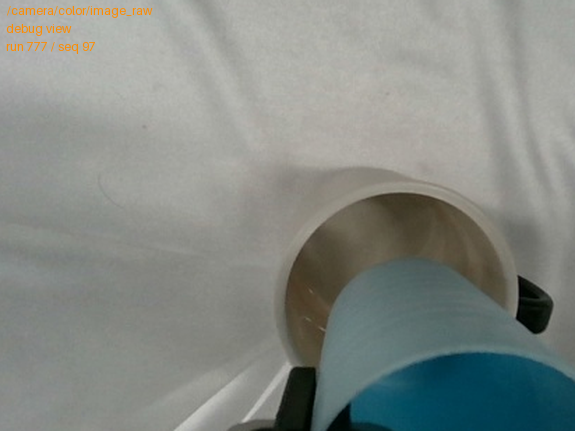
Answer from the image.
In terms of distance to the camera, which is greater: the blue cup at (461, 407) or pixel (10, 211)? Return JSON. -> {"result": "pixel (10, 211)"}
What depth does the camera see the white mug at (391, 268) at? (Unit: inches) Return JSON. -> {"result_in": 7.6}
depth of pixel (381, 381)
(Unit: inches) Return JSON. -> {"result_in": 8.2}
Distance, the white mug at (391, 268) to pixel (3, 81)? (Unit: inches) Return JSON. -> {"result_in": 8.1}
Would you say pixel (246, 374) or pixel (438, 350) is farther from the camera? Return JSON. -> {"result": "pixel (246, 374)"}
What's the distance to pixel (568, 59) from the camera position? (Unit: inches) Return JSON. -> {"result_in": 10.5}
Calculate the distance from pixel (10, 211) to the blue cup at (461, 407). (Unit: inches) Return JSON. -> {"result_in": 9.1}
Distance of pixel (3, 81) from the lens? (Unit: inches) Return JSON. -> {"result_in": 10.7}
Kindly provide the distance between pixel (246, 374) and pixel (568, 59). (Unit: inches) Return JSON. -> {"result_in": 9.5}
